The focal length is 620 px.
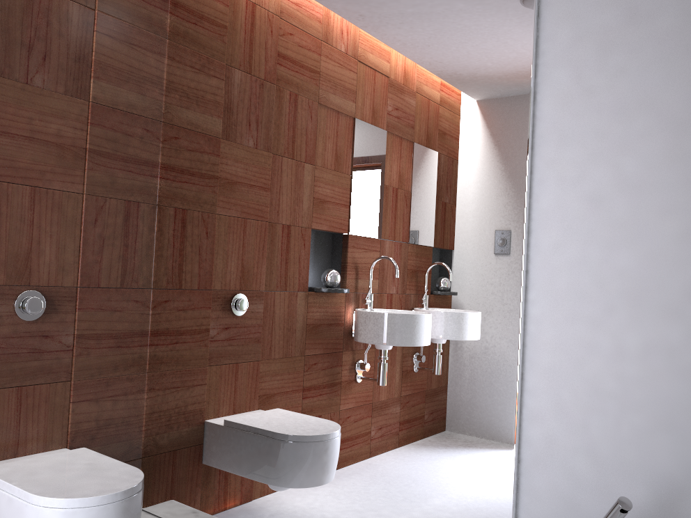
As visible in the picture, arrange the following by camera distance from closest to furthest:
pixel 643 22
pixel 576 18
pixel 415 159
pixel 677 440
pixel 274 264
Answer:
1. pixel 677 440
2. pixel 643 22
3. pixel 576 18
4. pixel 415 159
5. pixel 274 264

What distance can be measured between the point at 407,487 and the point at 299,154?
1.03 meters

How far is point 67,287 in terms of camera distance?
207 cm

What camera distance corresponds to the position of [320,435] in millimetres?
1821

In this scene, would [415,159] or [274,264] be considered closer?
[415,159]

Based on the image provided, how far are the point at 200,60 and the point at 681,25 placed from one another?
61.6 inches

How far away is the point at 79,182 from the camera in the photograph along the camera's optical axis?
6.89 ft

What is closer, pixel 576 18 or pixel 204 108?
pixel 576 18

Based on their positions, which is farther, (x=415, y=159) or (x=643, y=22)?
(x=415, y=159)

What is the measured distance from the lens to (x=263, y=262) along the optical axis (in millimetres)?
1999

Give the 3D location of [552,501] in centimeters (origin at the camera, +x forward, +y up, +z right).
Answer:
(143, -56, 48)

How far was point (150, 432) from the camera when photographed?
229cm

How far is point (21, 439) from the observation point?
6.43ft

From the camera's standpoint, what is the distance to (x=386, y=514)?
167 centimetres

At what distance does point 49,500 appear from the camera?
1.56m

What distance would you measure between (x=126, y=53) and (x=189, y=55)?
221 mm

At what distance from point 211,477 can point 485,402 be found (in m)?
1.05

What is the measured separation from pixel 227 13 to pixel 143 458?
5.41 feet

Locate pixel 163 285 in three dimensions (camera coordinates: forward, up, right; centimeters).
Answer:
(230, -10, -68)

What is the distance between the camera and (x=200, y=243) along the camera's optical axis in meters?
2.19

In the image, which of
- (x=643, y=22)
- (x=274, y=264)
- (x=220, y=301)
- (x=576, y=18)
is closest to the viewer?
(x=643, y=22)

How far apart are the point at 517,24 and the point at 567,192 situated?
0.44 metres

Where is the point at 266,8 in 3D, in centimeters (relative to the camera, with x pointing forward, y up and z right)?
(206, 83, -26)
